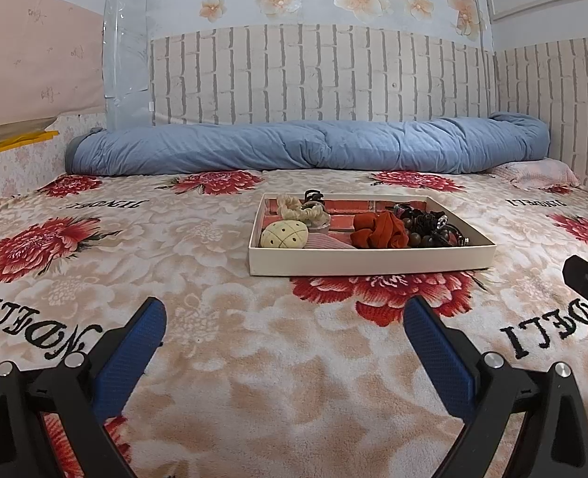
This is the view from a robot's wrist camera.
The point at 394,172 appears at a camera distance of 89.9 centimeters.
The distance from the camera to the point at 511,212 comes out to 52.6 centimeters.
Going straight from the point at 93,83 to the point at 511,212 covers 161.8 centimeters.
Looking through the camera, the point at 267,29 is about 106.9 centimeters away.
